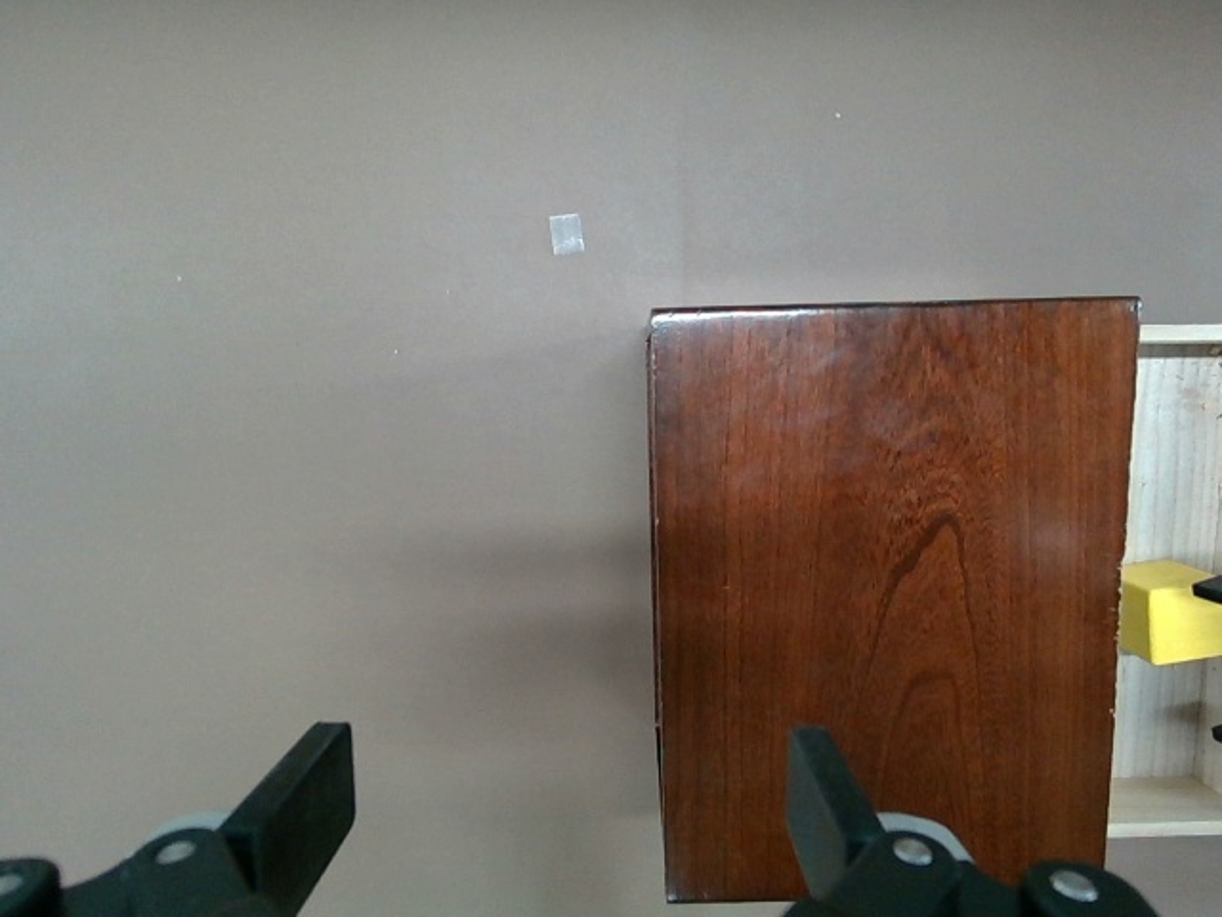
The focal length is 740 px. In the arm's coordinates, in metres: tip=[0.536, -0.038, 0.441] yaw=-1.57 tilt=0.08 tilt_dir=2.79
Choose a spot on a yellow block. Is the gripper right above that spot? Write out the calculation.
Yellow block: pixel (1169, 625)
Going straight down, the gripper lands at: (619, 455)
Gap right in the picture ≈ 0.338 m
Gap up in the picture ≈ -0.085 m
Picture right, in the arm's axes = (cos(yaw), sin(yaw)) = (cos(-1.57), sin(-1.57)) = (0.001, -1.000)
Picture up, in the arm's axes = (-sin(yaw), cos(yaw)) = (1.000, 0.001)
Move = gap right × picture right + gap up × picture up = 0.338 × (0.001, -1.000) + (-0.085) × (1.000, 0.001) = (-0.085, -0.338) m
Goal = tip + move = (0.536, -0.038) + (-0.085, -0.338) = (0.451, -0.376) m
Distance to move = √((-0.085)² + (-0.338)²) = 0.349 m
Lined up (within 0.02 m)? 0.349 ≥ 0.02, so no
